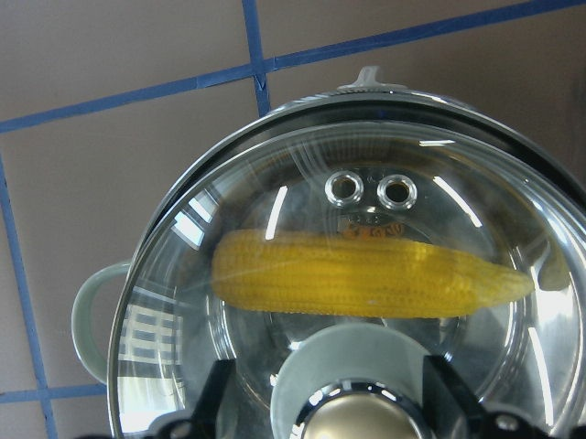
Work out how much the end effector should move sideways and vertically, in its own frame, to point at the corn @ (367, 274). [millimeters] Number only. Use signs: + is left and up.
-27, 23

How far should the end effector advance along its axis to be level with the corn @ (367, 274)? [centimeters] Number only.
7.0

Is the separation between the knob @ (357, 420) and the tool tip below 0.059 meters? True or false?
true

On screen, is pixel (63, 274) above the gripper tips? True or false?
true

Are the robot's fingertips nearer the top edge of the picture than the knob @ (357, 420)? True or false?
true

